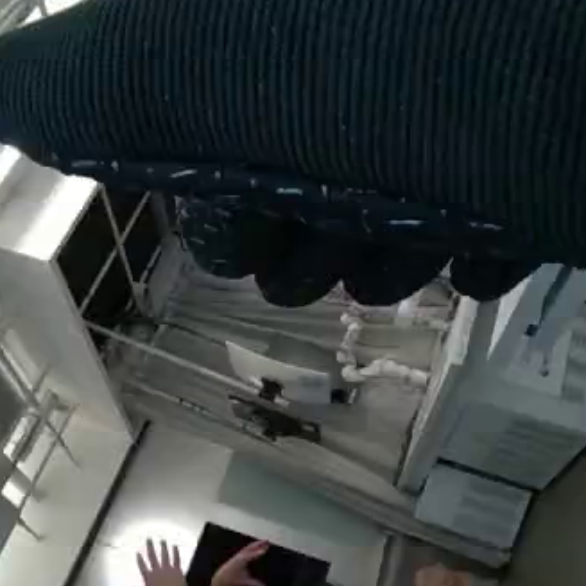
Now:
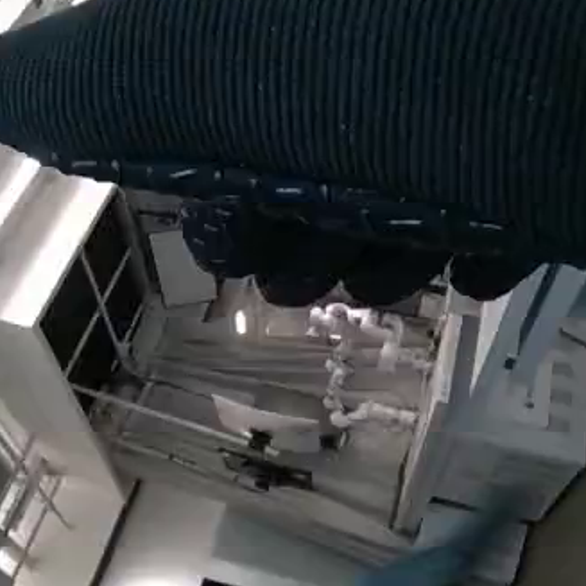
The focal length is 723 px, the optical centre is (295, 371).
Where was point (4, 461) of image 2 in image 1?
[15, 393]
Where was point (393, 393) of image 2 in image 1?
[407, 351]
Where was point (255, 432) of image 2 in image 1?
[266, 382]
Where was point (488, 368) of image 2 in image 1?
[508, 333]
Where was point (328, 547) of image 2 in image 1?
[331, 500]
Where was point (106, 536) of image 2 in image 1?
[113, 474]
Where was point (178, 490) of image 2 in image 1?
[186, 433]
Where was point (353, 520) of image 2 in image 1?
[358, 475]
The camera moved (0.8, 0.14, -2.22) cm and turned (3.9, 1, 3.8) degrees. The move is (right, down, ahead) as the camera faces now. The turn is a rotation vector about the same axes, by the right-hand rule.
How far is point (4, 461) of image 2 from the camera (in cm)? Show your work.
Same point in image 1: (15, 393)
Lens distortion: small
Corrected for the turn = (15, 393) rotated by (-3.9, -1, -3.8) degrees = (3, 462)
Shift in x = 3 - 4 = -1 px, too small to triangulate
Depth: about 423.8 cm
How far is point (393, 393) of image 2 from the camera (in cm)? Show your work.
Same point in image 1: (407, 351)
Lens distortion: small
Corrected for the turn = (407, 351) rotated by (-3.9, -1, -3.8) degrees = (394, 393)
Shift in x = 394 - 393 = 1 px, too small to triangulate
Depth: about 471.0 cm
